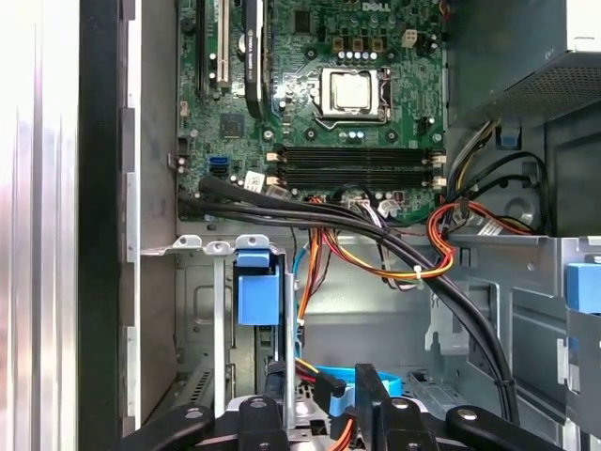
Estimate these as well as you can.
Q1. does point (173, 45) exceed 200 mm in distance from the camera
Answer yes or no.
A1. yes

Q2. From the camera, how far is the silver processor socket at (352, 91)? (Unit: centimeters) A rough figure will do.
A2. Somewhere near 34 cm.

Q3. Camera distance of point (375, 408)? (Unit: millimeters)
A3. Maybe 113 mm.

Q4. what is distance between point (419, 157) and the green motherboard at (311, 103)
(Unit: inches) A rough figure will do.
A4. It comes to 4 in.

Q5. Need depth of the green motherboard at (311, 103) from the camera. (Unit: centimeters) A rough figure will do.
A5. About 34 cm.

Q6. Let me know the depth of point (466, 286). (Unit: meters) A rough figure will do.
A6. 0.31 m from the camera.

